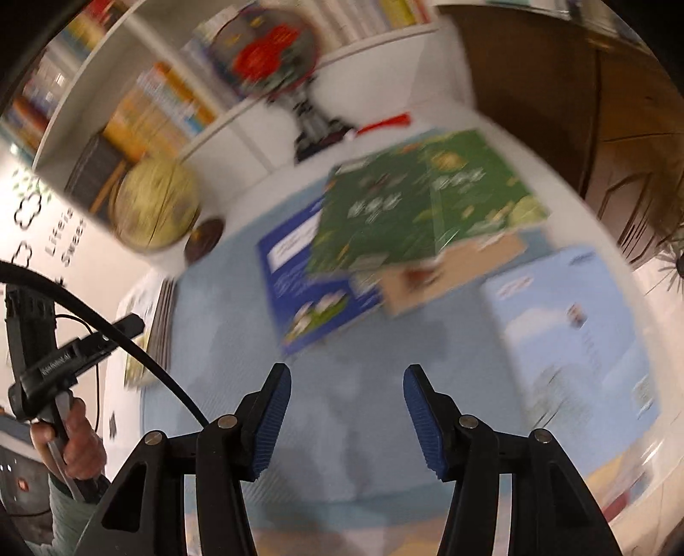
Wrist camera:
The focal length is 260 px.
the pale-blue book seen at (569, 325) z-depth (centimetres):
17.3
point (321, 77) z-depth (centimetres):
38.2
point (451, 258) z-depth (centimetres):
25.3
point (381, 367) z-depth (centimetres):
24.6
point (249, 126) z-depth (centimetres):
44.9
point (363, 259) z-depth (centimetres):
29.7
